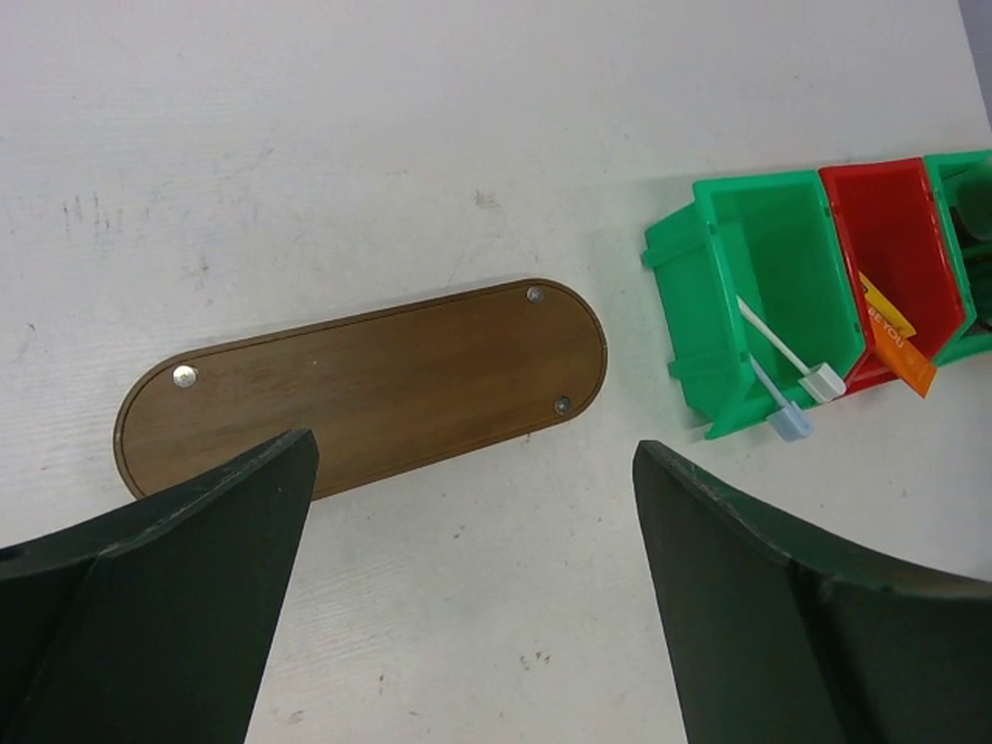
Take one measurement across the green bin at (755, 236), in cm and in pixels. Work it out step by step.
Real size ≈ 13.3 cm
Edges: (667, 320), (845, 271)
Size in pixels = √((845 − 667)² + (320 − 271)²) = 185 px
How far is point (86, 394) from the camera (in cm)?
34.0
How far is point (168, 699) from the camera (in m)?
0.086
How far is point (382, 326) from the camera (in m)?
0.376
